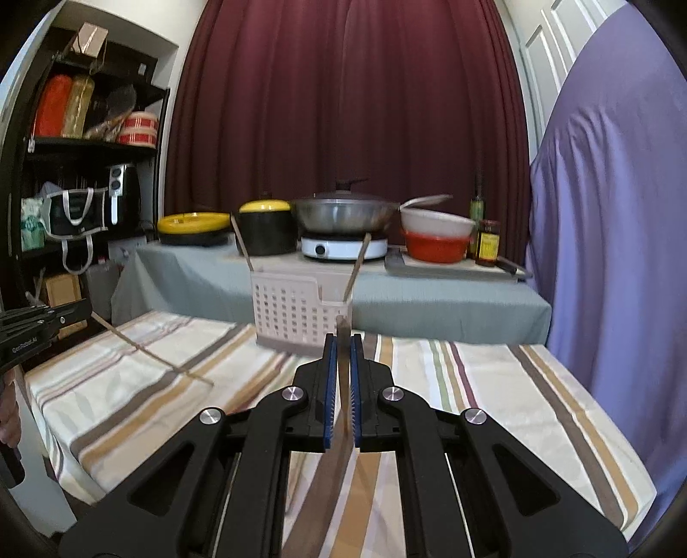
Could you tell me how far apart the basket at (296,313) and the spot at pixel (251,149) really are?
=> 99.9 cm
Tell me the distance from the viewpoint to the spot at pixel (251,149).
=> 110.2 cm
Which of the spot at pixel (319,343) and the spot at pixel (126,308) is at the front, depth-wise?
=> The spot at pixel (319,343)
